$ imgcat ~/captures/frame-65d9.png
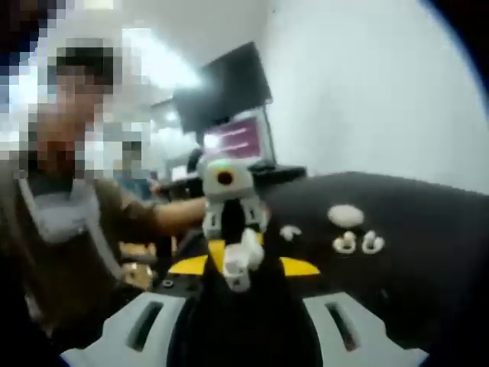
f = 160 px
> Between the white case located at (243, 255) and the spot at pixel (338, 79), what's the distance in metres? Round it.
0.86 metres
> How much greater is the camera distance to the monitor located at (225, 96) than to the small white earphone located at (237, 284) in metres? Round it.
0.62 metres
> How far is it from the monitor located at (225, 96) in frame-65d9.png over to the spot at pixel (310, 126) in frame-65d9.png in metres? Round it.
0.64 metres
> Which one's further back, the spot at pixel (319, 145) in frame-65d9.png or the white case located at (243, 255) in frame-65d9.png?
the spot at pixel (319, 145) in frame-65d9.png
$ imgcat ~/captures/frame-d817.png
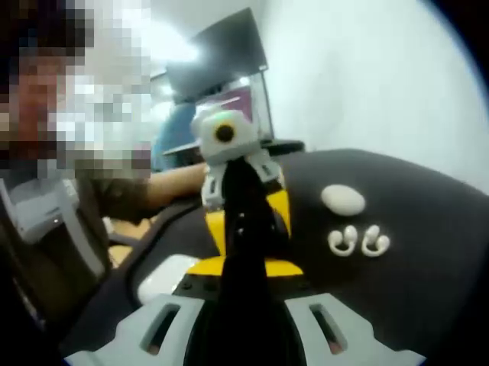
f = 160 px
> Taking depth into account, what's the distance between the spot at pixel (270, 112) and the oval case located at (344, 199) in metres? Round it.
2.12 metres
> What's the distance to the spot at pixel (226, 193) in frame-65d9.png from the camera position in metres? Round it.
0.24 metres
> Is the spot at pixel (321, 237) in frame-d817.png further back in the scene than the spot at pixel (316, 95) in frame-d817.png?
nope
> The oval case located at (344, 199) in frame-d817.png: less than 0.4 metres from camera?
yep
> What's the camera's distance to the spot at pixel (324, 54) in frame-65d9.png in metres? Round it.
0.58 metres
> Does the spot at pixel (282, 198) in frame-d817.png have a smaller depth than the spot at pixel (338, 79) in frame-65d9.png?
yep
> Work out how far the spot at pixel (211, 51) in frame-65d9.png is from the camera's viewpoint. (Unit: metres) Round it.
1.52 metres
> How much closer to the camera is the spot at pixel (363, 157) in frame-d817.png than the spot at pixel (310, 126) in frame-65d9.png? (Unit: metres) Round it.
0.58 metres
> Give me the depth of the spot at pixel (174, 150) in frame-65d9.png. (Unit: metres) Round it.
2.44 metres
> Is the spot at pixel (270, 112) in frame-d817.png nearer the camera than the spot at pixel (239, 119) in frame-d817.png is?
nope
